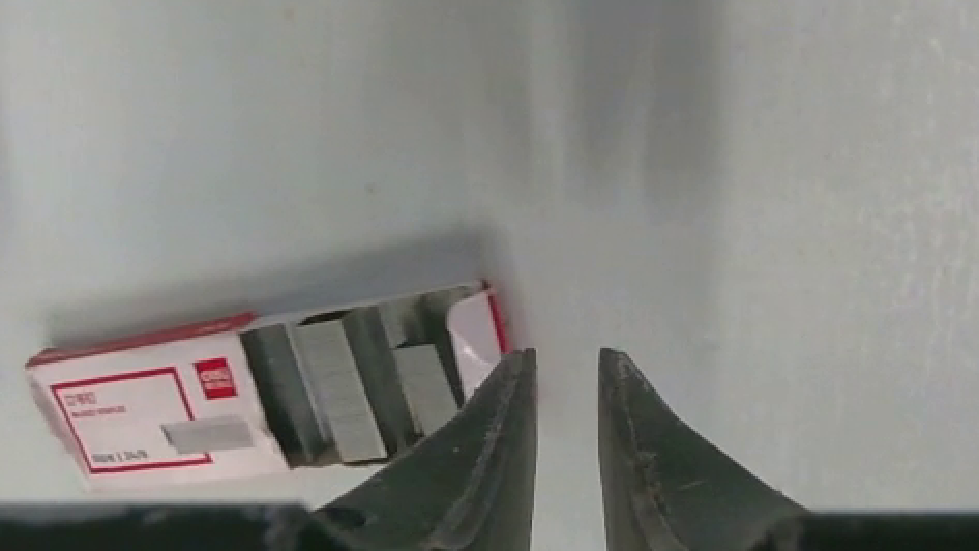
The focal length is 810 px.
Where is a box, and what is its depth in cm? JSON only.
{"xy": [234, 396], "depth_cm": 18.6}
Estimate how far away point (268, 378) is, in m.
0.18
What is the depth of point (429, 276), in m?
0.18
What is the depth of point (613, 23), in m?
0.15
